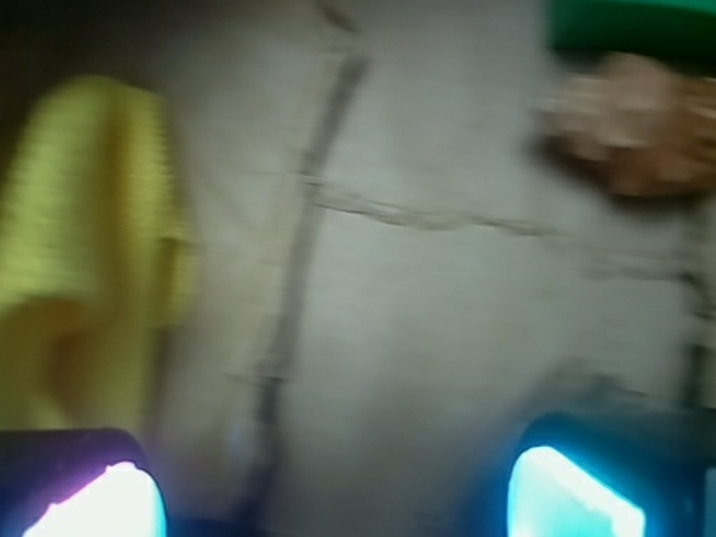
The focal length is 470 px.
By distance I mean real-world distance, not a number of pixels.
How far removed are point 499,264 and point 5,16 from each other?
0.153m

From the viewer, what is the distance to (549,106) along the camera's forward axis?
0.111 meters

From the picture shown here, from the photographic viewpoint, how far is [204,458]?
116 millimetres

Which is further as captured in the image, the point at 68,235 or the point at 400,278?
the point at 400,278

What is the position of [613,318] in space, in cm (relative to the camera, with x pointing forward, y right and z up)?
(12.4, 6.6, -1.3)

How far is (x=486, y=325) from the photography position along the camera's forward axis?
0.125m

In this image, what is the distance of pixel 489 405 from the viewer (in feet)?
0.404

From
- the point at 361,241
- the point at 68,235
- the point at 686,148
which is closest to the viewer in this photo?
the point at 68,235

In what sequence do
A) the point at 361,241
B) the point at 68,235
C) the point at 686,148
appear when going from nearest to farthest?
the point at 68,235, the point at 686,148, the point at 361,241

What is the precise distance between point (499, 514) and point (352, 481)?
0.126 feet

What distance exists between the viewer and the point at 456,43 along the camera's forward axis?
13.1 centimetres

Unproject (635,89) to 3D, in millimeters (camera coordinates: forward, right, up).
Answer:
(102, 58, 38)

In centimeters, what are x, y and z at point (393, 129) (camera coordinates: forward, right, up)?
(13.0, 0.9, 3.7)

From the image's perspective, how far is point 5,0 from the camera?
118 mm

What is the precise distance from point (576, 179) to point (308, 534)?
0.117m

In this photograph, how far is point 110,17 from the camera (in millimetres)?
130

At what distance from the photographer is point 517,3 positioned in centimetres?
13.0

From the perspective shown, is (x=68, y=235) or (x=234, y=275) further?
(x=234, y=275)

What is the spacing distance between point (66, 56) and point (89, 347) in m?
0.091

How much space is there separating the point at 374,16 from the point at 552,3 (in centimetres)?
4.6

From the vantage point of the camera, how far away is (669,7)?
0.103 metres

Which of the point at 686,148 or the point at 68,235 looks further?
the point at 686,148
